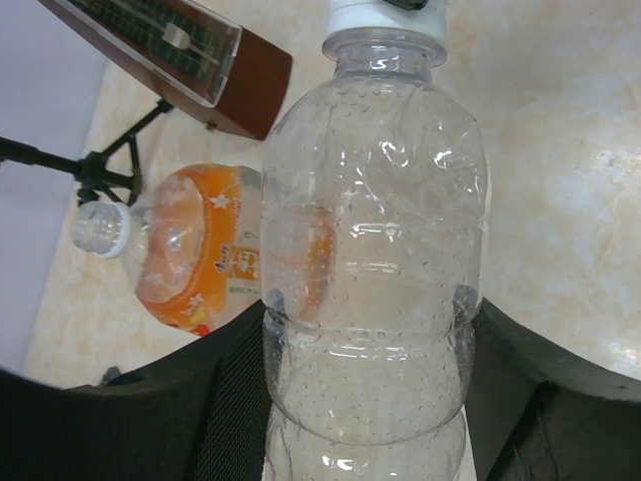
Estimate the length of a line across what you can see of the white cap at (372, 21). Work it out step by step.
Actual size ≈ 2.9 cm
Edge pixels: (329, 20), (445, 23)
Size in the image = sqrt((445 - 329)^2 + (23 - 20)^2) = 116 px
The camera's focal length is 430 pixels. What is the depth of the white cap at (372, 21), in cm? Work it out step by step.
Distance from the camera = focal length * actual size / size in the image = 430 * 2.9 / 116 = 10.8 cm
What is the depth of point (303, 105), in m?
0.099
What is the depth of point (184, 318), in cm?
27.1
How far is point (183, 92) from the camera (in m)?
0.378
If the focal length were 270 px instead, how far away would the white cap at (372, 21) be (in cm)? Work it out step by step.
Distance from the camera = focal length * actual size / size in the image = 270 * 2.9 / 116 = 6.8 cm
